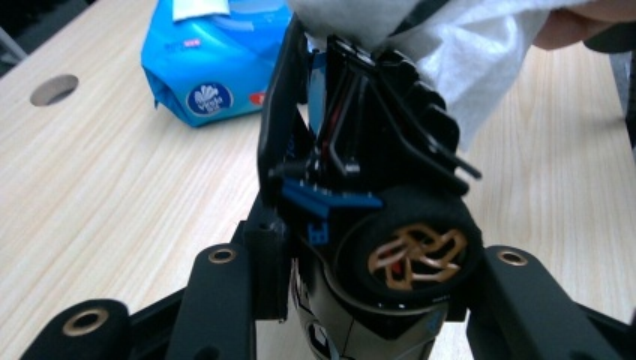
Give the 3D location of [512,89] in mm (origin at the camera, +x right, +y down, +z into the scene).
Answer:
(162, -75, 267)

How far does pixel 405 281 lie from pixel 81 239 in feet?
0.823

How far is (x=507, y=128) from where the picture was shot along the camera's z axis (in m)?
0.245

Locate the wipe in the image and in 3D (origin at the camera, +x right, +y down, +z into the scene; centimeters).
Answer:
(479,51), at (4.2, -3.3, 8.3)

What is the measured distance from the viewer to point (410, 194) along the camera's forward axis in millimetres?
67

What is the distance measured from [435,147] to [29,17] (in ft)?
9.375

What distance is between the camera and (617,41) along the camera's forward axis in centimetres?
14.1

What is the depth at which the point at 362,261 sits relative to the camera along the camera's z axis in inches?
2.53

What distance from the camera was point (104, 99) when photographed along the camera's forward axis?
320 millimetres

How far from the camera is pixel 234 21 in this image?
24.7cm

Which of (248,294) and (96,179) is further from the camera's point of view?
(96,179)

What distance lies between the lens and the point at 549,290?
6.0 centimetres

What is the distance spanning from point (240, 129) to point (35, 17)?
264.0cm

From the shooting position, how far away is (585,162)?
8.72 inches

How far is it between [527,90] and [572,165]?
77 mm

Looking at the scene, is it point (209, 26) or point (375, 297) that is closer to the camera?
point (375, 297)

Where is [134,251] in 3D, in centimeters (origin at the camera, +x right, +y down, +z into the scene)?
(-12.5, 4.9, 22.2)

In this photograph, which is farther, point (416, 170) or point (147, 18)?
point (147, 18)

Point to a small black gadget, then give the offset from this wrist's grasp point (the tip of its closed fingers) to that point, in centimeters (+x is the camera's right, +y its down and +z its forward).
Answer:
[375, 150], offset (0.2, -1.3, -4.4)
